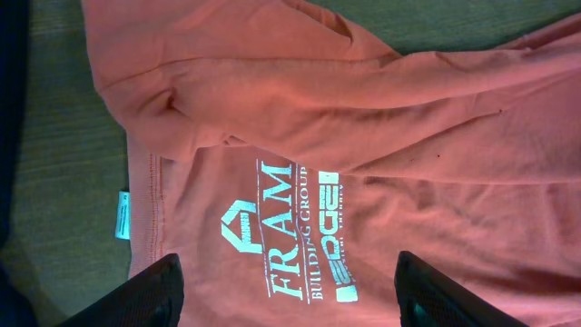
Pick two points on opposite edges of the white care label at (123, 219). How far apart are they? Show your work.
Physical size ≈ 3.3 cm
Opposite edges: (123, 192), (123, 238)
Size in the image = 238 - 192 = 46 px
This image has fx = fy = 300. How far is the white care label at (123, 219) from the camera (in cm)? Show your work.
Distance from the camera = focal length × physical size / size in the image = 300 × 3.3 / 46 = 21.5 cm
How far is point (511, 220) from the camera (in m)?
0.227
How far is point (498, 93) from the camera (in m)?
0.228
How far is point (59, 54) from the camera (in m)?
0.211
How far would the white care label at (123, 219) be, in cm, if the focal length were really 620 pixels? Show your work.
Distance from the camera = focal length × physical size / size in the image = 620 × 3.3 / 46 = 44.5 cm
